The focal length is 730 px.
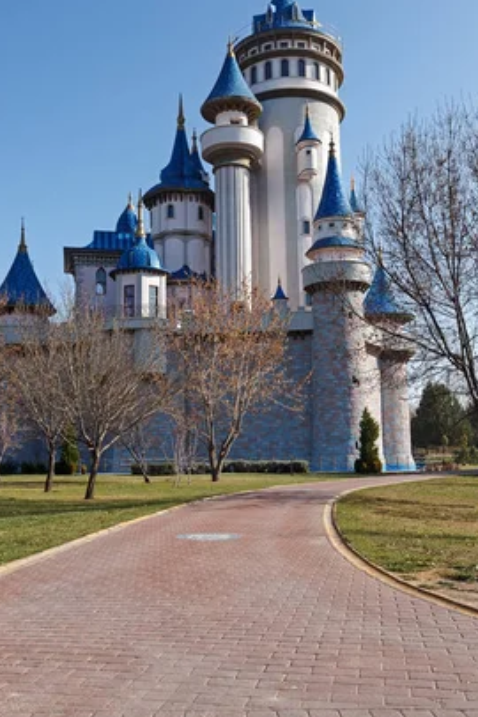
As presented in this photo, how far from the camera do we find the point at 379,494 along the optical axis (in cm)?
2292

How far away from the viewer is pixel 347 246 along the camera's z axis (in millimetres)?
43371

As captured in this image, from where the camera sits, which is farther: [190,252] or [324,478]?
[190,252]

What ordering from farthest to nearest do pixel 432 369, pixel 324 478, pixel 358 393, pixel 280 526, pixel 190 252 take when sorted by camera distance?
1. pixel 190 252
2. pixel 358 393
3. pixel 324 478
4. pixel 432 369
5. pixel 280 526

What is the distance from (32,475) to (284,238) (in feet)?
81.0

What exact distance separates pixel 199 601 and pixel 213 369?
78.8ft

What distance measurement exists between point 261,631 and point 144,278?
40.4 metres

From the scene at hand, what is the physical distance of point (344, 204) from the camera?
4746 cm

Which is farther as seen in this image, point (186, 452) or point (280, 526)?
point (186, 452)

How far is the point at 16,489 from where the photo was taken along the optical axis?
2787 centimetres

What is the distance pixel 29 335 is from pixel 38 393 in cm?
485

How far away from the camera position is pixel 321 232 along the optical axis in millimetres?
47174

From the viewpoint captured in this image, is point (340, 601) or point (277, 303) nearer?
point (340, 601)

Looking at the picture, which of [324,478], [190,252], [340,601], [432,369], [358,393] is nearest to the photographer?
[340,601]

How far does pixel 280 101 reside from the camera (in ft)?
181

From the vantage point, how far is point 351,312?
2433cm

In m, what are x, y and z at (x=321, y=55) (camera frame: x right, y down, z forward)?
(6.22, -22.94, 56.06)

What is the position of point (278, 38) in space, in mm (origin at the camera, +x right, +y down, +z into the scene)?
(2977, -24093, 55548)

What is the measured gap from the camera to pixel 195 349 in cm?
3331

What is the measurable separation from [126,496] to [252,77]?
1685 inches

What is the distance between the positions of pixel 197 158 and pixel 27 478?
32806 millimetres

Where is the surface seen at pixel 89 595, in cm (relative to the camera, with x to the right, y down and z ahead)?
(-161, 255, 782)

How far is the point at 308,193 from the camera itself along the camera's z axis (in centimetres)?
5372
